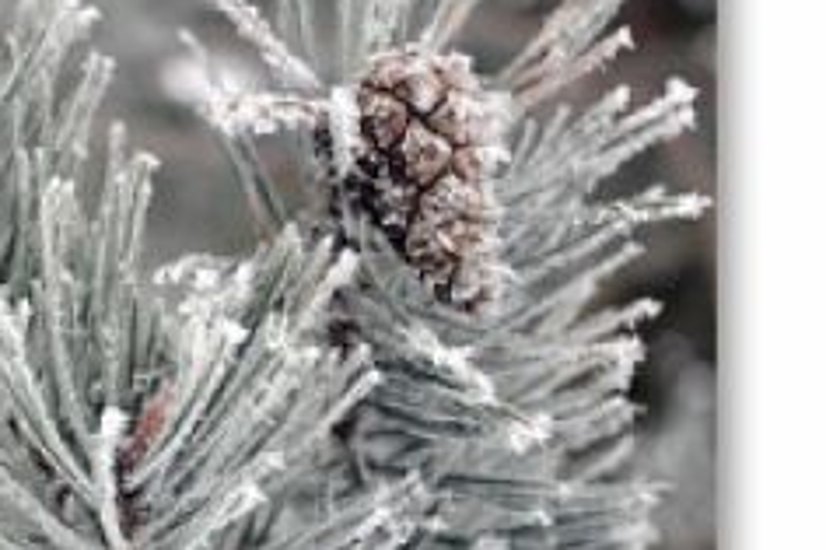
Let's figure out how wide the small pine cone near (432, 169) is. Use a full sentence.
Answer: The small pine cone near (432, 169) has a width of 2.6cm.
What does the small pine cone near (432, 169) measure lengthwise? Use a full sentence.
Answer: The true length of the small pine cone near (432, 169), not its pixel size, is 4.3cm.
